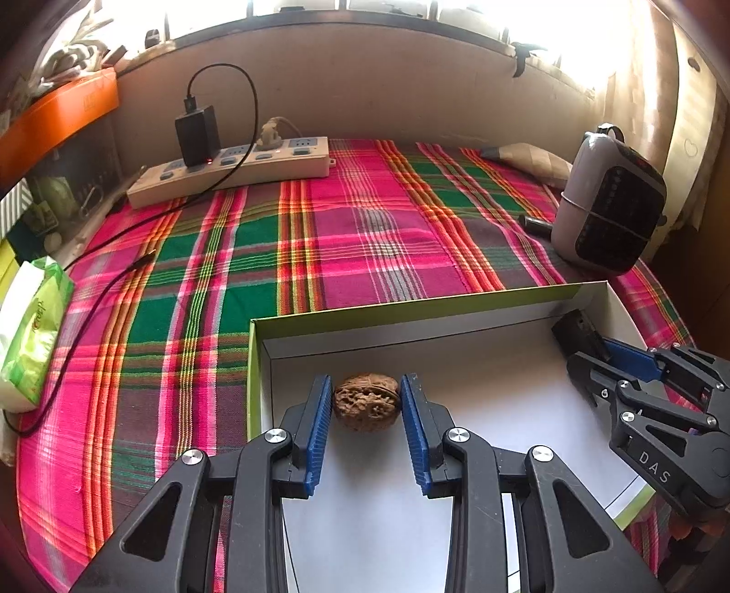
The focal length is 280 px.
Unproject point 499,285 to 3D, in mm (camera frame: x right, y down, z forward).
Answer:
(99, -19, 191)

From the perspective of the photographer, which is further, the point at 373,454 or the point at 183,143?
the point at 183,143

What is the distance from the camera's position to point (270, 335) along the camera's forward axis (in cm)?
12.6

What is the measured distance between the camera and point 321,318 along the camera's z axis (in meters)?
0.125

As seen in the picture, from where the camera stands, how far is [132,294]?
0.163 metres

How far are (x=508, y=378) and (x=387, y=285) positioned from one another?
96mm

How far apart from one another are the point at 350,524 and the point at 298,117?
0.468 m

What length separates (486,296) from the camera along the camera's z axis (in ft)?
0.447

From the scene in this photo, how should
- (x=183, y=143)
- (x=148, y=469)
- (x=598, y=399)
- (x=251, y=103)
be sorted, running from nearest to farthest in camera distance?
1. (x=148, y=469)
2. (x=598, y=399)
3. (x=183, y=143)
4. (x=251, y=103)

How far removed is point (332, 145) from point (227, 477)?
393mm

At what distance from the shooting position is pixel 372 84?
32.2cm

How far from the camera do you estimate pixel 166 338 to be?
0.145 meters

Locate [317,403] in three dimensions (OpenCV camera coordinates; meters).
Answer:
(-0.017, 0.033, 0.096)

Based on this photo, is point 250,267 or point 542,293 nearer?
point 542,293

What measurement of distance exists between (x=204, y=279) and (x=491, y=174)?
372 millimetres

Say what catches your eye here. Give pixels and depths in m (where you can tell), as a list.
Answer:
- black charger (198, 137): 0.223 m
- brown walnut (366, 402): 0.109 m
- plaid cloth (365, 228): 0.218 m
- green tissue pack (32, 329)

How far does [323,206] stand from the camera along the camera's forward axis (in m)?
0.235

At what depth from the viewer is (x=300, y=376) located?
137 millimetres
